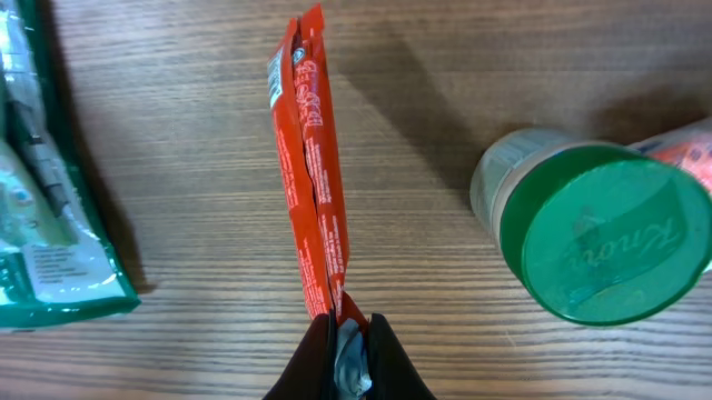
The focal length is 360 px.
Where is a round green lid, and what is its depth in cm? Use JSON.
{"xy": [606, 218], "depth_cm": 12.3}
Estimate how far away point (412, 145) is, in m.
0.20
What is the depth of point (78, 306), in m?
0.24
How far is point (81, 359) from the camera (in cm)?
27.6
